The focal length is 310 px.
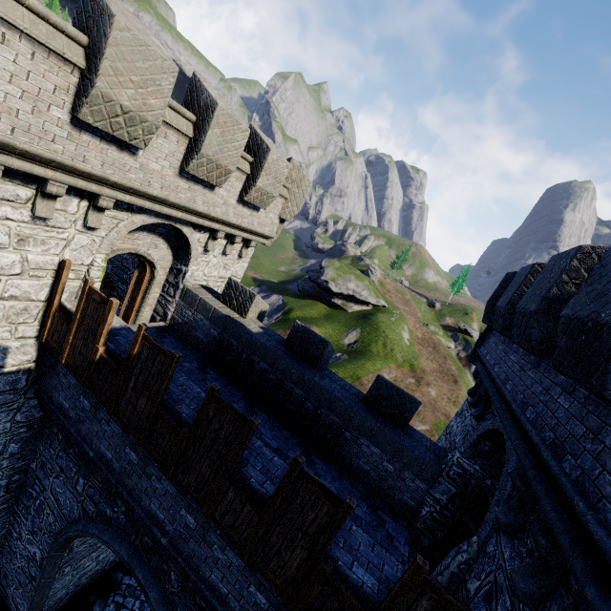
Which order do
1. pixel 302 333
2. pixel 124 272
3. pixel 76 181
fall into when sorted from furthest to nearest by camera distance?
pixel 124 272
pixel 302 333
pixel 76 181

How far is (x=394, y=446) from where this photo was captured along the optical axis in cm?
793

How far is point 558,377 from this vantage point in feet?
13.5

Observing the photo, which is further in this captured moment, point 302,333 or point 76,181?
point 302,333

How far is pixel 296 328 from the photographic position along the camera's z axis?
9.73 meters

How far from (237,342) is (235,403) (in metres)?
1.94

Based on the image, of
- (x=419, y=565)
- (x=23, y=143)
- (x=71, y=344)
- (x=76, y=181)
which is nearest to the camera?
(x=419, y=565)

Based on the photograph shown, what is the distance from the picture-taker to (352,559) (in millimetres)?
4973

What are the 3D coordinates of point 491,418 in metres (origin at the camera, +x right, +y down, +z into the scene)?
(4.26, 2.60, 7.01)

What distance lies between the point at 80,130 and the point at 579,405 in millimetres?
8965

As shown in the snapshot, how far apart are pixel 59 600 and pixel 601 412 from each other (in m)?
16.3

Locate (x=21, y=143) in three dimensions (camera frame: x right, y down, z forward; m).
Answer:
(-4.91, -2.80, 5.28)

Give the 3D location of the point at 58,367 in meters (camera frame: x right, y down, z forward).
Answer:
(-6.29, 1.57, 7.78)

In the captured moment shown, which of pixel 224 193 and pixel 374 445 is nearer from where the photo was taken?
pixel 374 445

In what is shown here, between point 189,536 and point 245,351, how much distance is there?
4858mm

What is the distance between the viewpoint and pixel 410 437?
833 cm

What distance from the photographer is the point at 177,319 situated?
11.0 m

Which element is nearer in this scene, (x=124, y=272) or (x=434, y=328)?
(x=124, y=272)

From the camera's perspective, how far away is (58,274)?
7195 mm

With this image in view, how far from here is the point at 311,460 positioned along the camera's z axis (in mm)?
8273

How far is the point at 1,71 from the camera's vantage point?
4.72 m

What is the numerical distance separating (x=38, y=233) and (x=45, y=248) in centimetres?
38

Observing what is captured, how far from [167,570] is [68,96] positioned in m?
10.0
